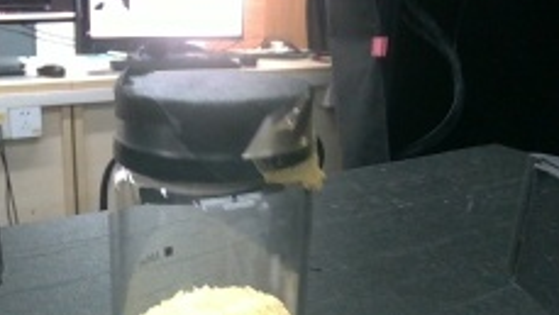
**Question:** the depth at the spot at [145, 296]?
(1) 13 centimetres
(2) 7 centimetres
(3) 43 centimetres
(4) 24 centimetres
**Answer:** 1

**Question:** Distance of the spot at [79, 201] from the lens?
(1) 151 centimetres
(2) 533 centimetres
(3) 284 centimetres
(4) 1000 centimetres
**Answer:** 1

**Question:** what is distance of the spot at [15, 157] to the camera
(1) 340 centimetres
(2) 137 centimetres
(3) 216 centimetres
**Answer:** 2

